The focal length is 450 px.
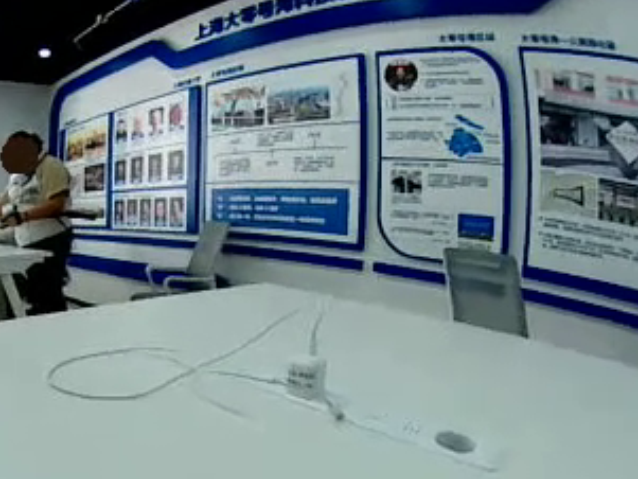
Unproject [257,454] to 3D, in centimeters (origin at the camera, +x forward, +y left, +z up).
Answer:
(31.9, 4.3, -16.8)

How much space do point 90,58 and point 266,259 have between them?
2865mm

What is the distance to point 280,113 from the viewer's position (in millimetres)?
2623

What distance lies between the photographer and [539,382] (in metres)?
0.59

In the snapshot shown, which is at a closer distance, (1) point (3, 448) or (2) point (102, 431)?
(1) point (3, 448)

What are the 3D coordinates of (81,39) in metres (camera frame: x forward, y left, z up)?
(3.644, 2.114, 2.103)

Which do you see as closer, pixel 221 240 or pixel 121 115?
pixel 221 240

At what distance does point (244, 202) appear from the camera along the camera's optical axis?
2790 millimetres

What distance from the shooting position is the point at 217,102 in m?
2.88

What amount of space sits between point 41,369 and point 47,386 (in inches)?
2.44

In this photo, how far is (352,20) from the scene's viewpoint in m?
2.34

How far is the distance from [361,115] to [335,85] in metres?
0.24

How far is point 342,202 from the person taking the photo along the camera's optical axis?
2.44m

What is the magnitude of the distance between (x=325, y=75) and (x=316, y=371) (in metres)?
2.28

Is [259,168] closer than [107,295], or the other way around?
[259,168]

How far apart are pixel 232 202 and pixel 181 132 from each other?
2.373 ft

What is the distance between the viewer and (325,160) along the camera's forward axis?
2479 mm

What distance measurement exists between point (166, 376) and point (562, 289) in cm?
188.7

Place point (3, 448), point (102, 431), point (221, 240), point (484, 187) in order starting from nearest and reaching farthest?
1. point (3, 448)
2. point (102, 431)
3. point (484, 187)
4. point (221, 240)

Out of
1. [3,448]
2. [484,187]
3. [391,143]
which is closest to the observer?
[3,448]

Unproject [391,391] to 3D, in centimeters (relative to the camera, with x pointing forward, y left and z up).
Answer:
(50.1, -9.1, -17.2)

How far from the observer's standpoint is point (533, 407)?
48.7 cm

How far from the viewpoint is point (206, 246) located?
2726 mm
